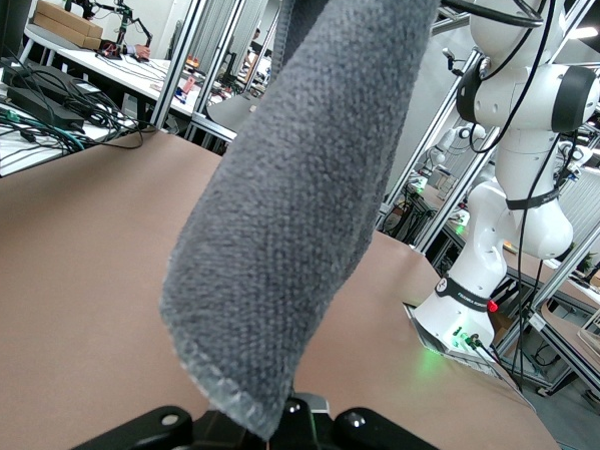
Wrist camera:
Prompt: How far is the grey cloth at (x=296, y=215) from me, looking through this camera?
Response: 0.084 m

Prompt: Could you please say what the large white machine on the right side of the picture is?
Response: A robot arm

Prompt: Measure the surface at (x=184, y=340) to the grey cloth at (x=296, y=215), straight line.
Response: 0.035 m

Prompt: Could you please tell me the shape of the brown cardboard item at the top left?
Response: Rectangular, like a box

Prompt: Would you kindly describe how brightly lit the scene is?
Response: The scene is brightly and fairly evenly lit.

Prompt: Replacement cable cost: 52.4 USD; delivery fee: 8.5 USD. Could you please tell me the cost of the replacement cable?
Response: 52.4 USD

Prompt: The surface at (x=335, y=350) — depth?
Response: 0.728 m

